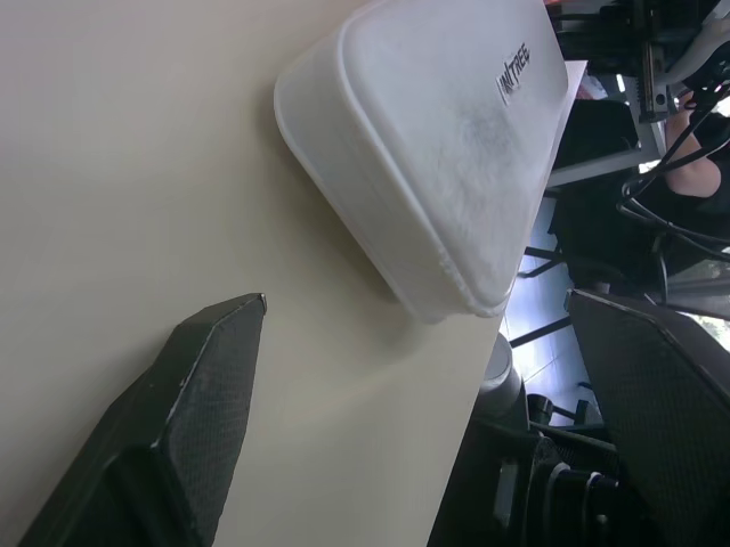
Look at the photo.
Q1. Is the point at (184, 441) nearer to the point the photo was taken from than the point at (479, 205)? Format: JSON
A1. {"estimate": true}

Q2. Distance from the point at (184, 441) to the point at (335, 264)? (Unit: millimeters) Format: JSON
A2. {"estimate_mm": 70}

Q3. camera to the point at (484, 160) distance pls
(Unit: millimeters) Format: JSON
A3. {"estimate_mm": 127}

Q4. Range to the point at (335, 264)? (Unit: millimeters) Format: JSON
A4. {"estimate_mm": 125}

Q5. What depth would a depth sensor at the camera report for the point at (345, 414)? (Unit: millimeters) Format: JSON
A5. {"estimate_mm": 119}

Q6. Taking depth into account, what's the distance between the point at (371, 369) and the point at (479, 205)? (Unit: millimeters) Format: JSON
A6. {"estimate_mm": 55}

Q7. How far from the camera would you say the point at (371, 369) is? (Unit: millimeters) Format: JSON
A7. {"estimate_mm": 130}

